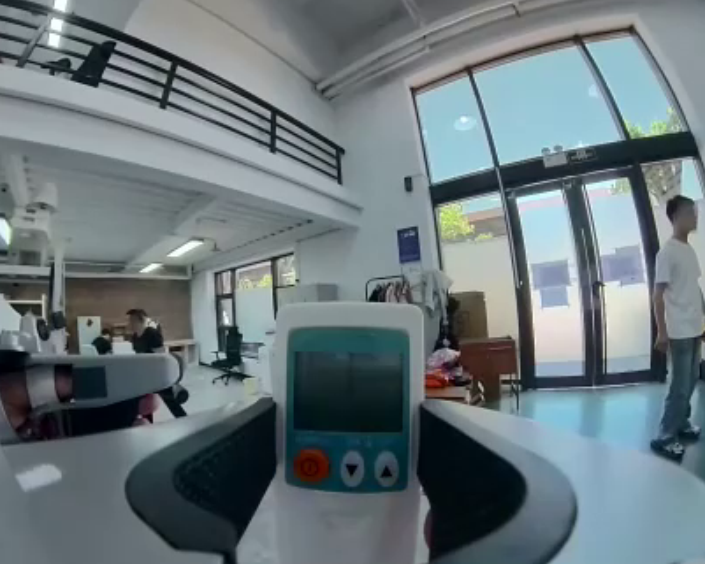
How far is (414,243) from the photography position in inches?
124.98

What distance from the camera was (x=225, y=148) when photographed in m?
1.947

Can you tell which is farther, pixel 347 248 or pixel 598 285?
pixel 347 248

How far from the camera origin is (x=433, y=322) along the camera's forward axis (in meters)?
2.832

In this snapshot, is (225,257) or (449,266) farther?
(225,257)

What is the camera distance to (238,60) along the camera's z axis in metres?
2.425

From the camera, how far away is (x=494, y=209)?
288.0 cm

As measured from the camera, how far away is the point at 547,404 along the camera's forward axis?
219.1cm

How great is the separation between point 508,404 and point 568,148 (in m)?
2.923

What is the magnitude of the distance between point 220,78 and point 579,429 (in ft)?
15.214

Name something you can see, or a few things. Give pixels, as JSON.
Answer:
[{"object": "white remote control", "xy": [350, 436]}]

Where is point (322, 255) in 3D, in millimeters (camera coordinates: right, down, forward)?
(-457, -402, 4007)

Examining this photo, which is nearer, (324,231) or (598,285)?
(598,285)

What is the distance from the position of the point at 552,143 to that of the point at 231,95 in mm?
3632

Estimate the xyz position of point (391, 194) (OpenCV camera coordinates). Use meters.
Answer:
(0.511, -1.159, 3.373)

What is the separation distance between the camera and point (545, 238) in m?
2.577

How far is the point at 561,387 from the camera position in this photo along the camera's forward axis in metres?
2.436

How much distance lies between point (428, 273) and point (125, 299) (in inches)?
234.84
